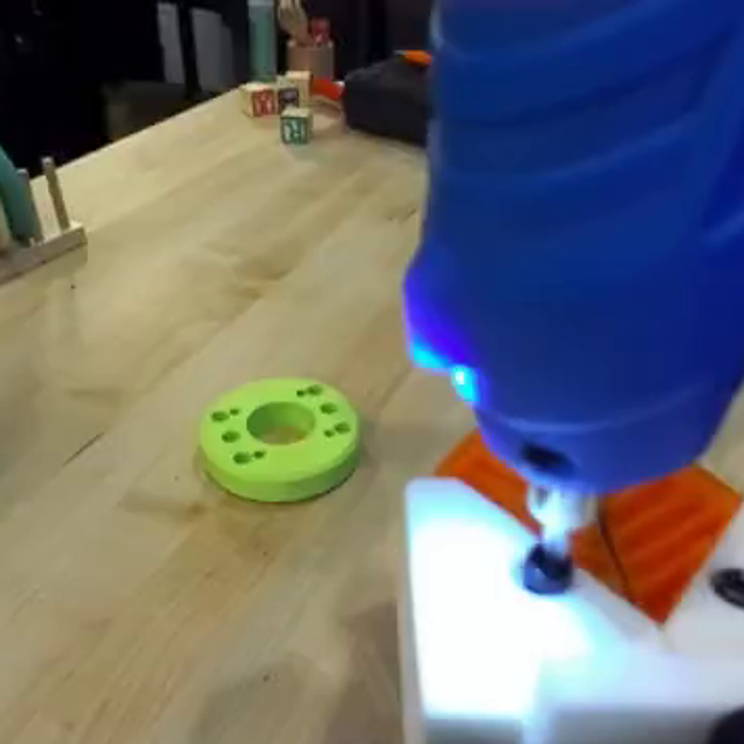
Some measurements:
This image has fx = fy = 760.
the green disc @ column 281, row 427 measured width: 8 centimetres.
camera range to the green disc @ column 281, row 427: 43 centimetres.
